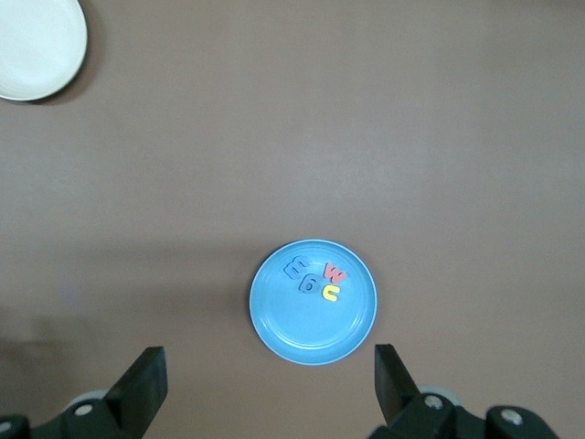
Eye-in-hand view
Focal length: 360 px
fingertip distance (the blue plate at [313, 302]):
41.1cm
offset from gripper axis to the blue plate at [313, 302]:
right: 4.6cm, then down: 11.6cm
